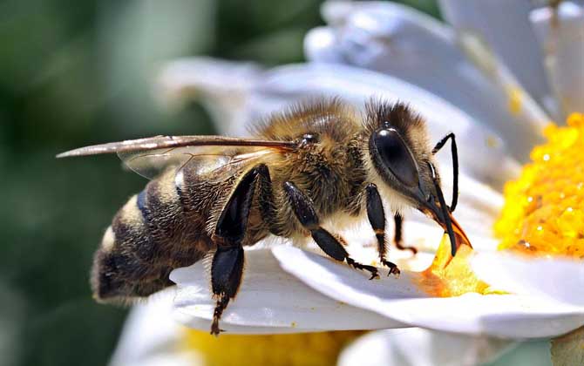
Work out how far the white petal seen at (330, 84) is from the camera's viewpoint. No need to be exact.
around 7 cm
